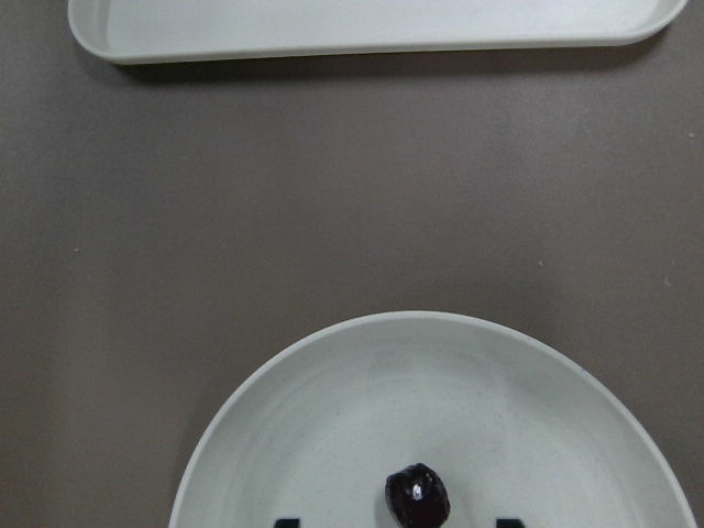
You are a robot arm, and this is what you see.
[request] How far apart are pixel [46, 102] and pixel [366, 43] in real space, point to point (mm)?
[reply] 175 mm
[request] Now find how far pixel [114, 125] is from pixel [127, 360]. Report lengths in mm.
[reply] 122 mm
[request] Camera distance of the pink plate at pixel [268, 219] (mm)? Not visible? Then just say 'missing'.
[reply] missing
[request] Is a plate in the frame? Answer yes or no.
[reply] Yes
